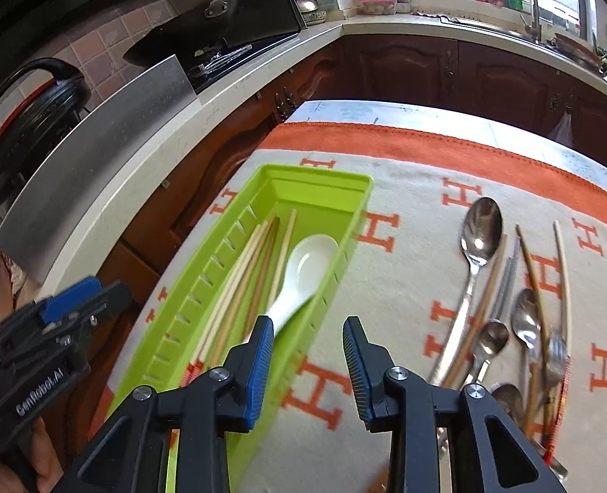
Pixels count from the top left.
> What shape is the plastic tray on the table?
The tray is a long rectangle with raised sides.
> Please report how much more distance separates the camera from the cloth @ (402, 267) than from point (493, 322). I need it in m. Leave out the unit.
0.06
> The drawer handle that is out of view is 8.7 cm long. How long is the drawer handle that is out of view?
8.7 cm
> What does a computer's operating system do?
It manages the computer's hardware and lets other programs run.
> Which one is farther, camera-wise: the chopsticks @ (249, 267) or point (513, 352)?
chopsticks @ (249, 267)
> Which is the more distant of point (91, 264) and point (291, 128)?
point (291, 128)
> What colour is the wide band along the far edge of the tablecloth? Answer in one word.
Orange
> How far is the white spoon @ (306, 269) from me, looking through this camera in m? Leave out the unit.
0.21
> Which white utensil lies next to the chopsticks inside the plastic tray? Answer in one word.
Spoon
